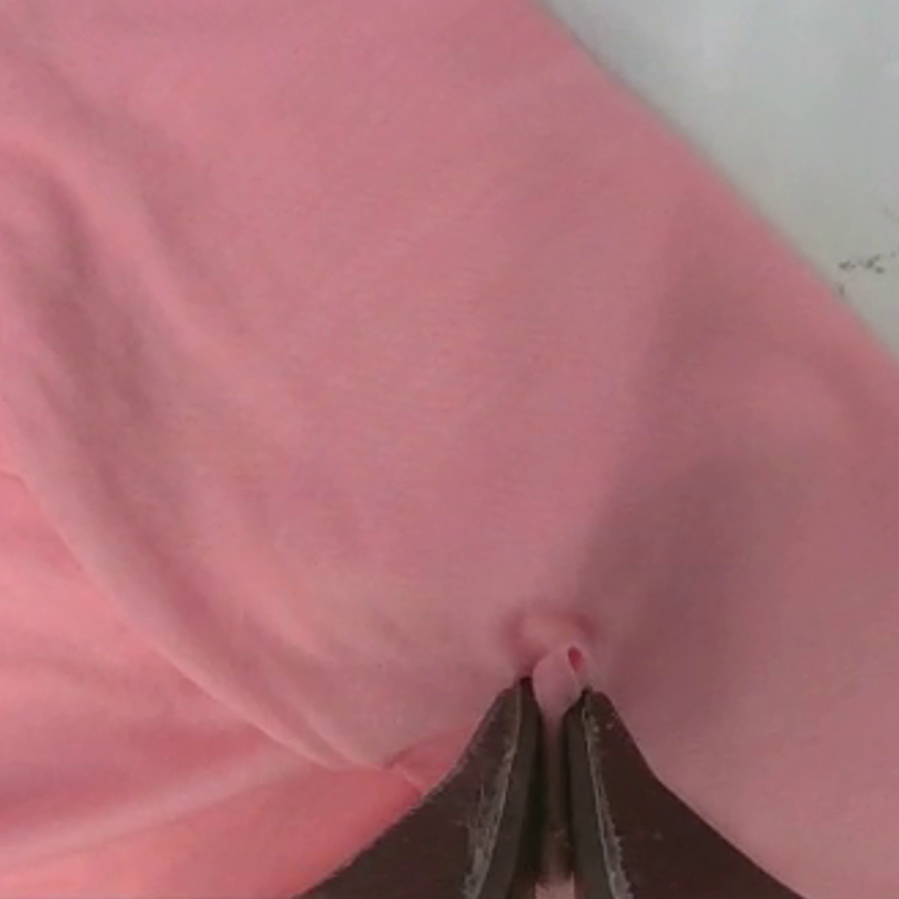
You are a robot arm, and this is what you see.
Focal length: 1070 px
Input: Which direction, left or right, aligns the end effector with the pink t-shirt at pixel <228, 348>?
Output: Left.
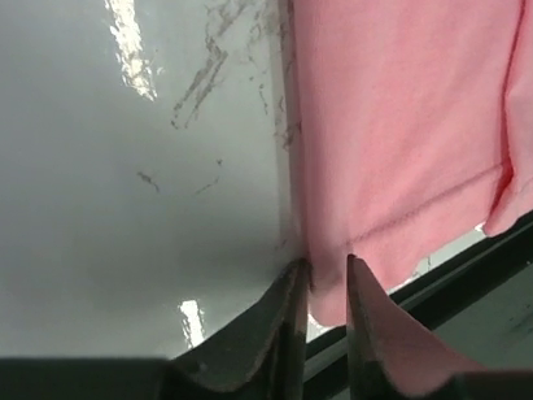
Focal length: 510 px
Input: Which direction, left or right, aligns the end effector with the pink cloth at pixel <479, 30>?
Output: Right.
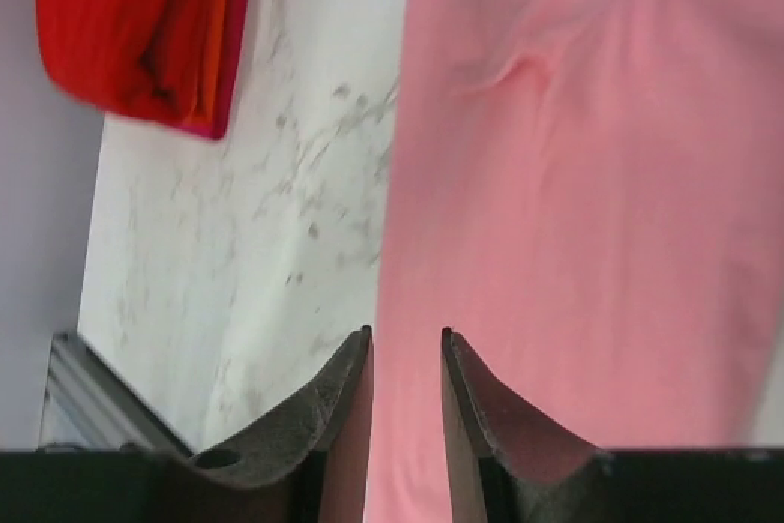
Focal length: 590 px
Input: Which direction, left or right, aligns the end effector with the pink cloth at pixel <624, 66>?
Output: Right.
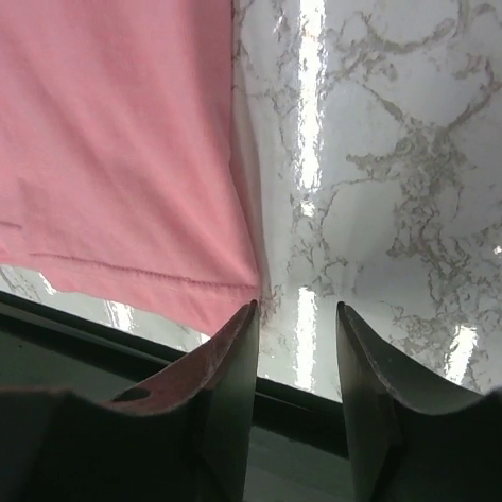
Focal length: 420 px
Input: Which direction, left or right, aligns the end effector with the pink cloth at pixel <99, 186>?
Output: Left.
